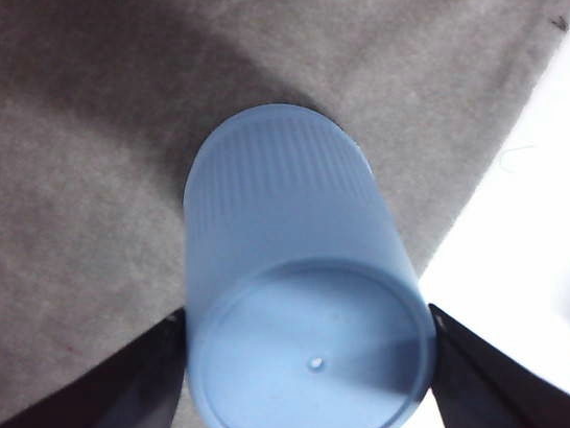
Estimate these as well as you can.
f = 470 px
- Is pixel (569, 312) located more distant from the camera compared to pixel (355, 239)? (Y/N)
= Y
- How far does pixel (338, 410) lie from the point of view of this shot, in centimeters?
= 11.2
- Which is closer to where the photo was taken from, pixel (247, 96) or pixel (222, 406)?
= pixel (222, 406)
- What is the Euclidean distance between pixel (433, 160) and pixel (338, 410), in centimeters?
= 14.9
- what's the real distance pixel (380, 425) to pixel (222, 406)
Measure in centimeters.
= 3.8
- Which is farther from the spot the photo was taken from, pixel (380, 425) or pixel (433, 160)?
= pixel (433, 160)
